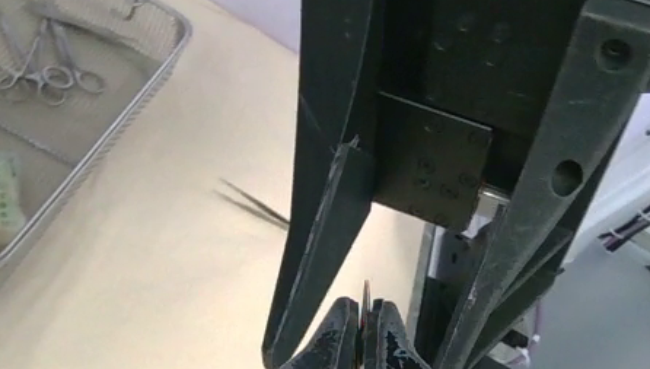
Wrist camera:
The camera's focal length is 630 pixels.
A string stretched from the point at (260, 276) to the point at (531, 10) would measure 49 centimeters.
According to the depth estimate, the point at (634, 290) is 89 centimeters from the camera.
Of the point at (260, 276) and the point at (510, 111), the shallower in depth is the point at (510, 111).
